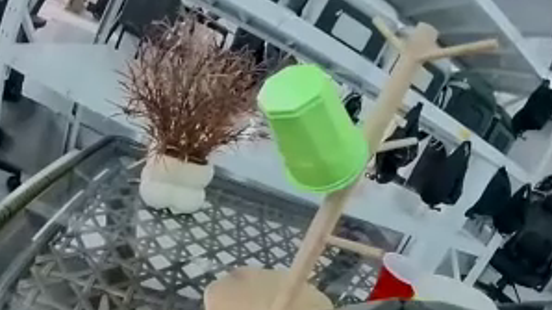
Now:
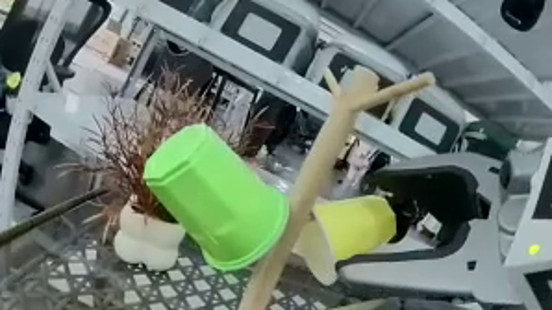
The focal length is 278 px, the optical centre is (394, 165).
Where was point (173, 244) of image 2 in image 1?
[201, 185]
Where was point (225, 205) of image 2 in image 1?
[334, 134]
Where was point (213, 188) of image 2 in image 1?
[329, 120]
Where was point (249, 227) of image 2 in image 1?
[346, 154]
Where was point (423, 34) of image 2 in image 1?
out of view
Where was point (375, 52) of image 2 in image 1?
out of view
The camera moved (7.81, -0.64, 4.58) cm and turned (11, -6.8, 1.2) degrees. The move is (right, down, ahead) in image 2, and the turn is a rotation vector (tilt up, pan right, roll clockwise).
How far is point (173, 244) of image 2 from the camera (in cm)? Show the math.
Same point in image 1: (201, 185)
Lens distortion: too large to triangulate
Depth ~ 31.8 cm
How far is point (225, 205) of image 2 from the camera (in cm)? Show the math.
Same point in image 1: (334, 134)
Lens distortion: too large to triangulate
Depth ~ 14.4 cm
